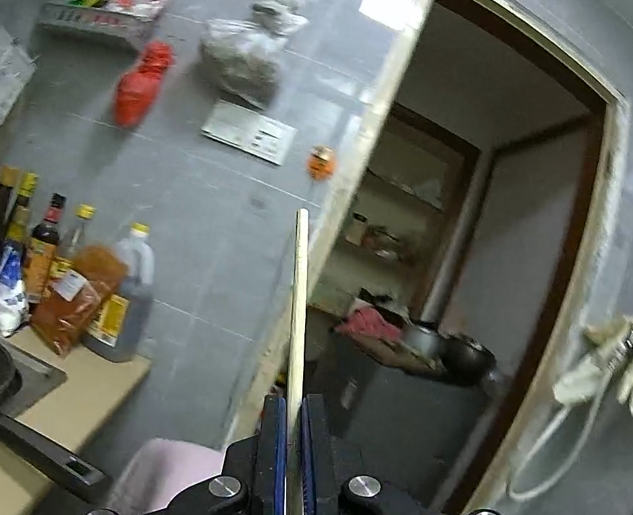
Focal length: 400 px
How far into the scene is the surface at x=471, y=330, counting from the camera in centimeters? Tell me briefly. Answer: Close to 164.0 centimetres.
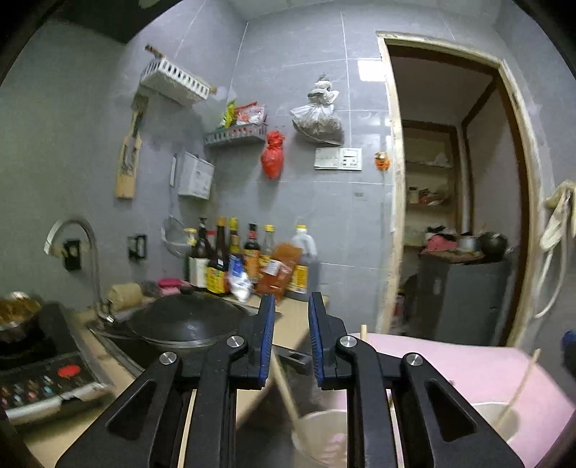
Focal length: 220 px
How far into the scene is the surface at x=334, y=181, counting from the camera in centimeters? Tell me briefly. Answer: Close to 76.0 centimetres.
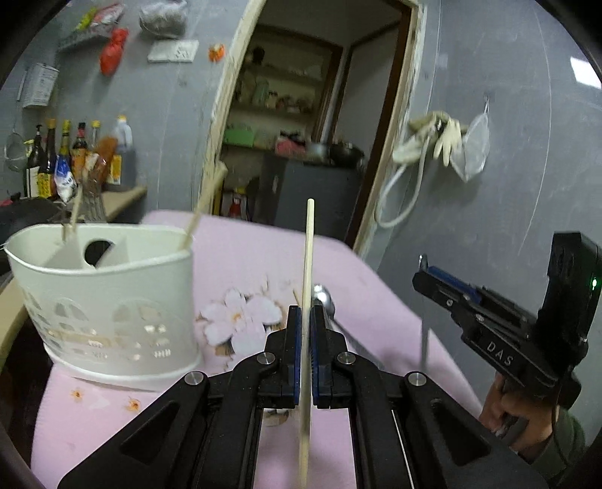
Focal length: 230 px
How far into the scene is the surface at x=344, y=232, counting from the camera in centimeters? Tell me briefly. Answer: Close to 145.4 centimetres.
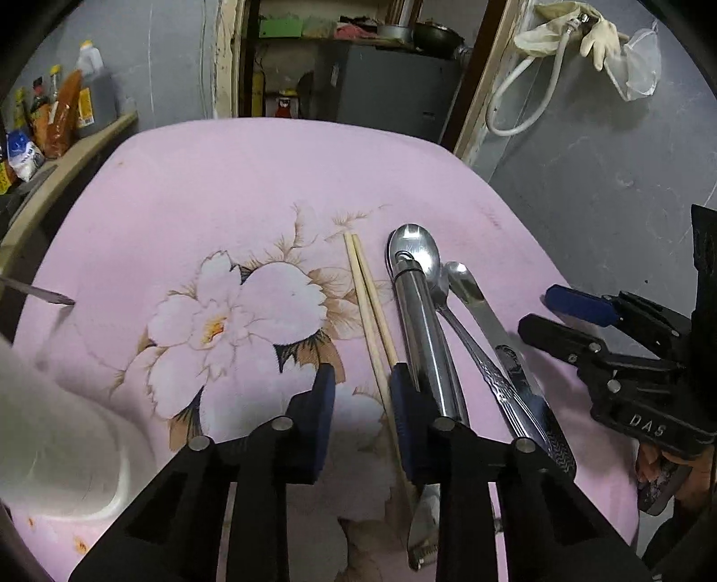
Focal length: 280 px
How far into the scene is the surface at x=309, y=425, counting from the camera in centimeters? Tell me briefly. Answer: Close to 8.0 centimetres.
